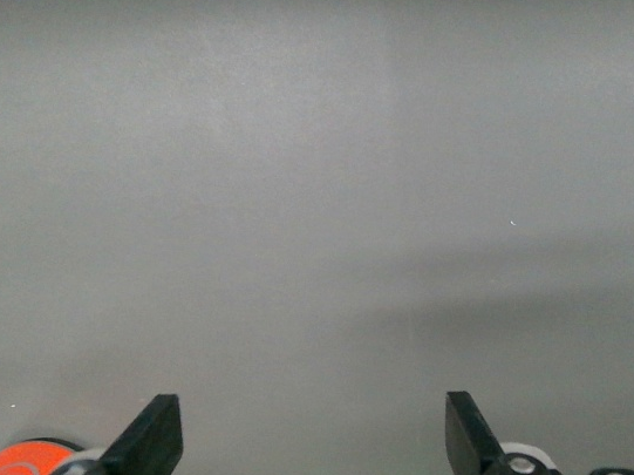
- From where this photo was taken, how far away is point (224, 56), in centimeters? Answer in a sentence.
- Point (224, 56) has a depth from the camera of 54 cm.
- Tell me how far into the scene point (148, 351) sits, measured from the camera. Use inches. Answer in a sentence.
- The range from the camera to point (148, 351) is 24 in.
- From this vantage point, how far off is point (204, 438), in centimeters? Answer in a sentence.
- Point (204, 438) has a depth from the camera of 64 cm.
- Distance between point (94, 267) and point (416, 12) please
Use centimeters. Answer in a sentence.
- The actual distance between point (94, 267) and point (416, 12) is close to 51 cm.
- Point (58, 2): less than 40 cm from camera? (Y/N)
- N
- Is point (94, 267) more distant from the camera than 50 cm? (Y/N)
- Y
